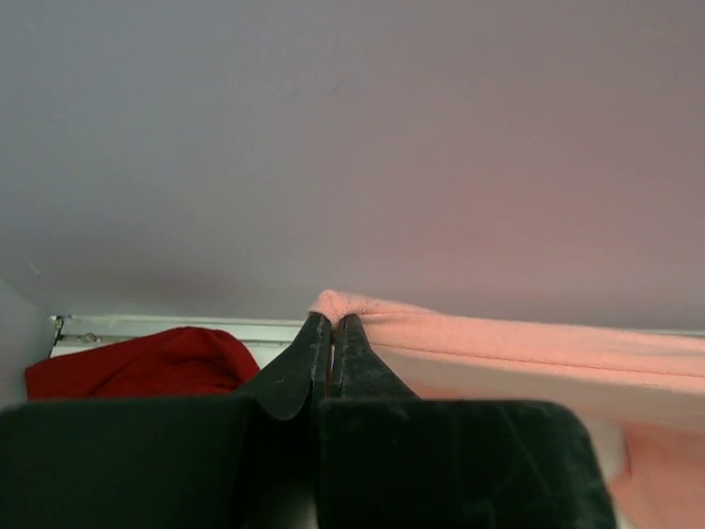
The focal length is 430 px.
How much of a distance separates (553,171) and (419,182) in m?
0.11

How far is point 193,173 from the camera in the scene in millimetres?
335

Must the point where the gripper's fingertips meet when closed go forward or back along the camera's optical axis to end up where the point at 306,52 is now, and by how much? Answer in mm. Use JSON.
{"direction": "forward", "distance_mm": 101}

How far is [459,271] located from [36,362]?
0.51 meters

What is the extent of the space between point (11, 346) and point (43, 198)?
0.23 m

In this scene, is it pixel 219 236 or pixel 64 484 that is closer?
pixel 64 484

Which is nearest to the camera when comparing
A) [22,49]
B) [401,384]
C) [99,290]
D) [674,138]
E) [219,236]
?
[401,384]

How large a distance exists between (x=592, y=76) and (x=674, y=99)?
65 millimetres

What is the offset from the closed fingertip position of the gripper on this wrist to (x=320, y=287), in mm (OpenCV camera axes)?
(-35, 2, 344)

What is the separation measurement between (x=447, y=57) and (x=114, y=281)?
414 mm

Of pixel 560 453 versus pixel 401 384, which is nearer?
pixel 560 453

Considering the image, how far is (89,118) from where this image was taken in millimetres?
289

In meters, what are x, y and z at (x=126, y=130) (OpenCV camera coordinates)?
(-0.160, -0.098, 0.298)

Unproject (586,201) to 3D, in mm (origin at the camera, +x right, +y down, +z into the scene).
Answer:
(199, -60, 370)

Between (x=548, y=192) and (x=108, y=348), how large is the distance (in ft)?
1.65

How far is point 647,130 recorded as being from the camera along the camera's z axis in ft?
0.99

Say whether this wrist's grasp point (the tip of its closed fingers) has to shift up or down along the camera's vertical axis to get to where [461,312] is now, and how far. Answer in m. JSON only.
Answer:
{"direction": "down", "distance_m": 0.038}

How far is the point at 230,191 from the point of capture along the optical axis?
353 millimetres

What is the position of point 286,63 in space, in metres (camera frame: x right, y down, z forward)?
(-0.041, -0.124, 0.257)

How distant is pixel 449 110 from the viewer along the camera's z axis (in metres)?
0.29

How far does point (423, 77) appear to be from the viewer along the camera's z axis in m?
0.27

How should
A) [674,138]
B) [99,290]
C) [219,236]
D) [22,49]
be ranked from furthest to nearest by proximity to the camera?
1. [99,290]
2. [219,236]
3. [674,138]
4. [22,49]

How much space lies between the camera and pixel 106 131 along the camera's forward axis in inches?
11.74

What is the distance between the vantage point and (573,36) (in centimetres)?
24.3

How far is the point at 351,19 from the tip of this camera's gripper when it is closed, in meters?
0.18

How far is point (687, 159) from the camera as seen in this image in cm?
32.8

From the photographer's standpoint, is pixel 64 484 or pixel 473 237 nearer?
pixel 64 484
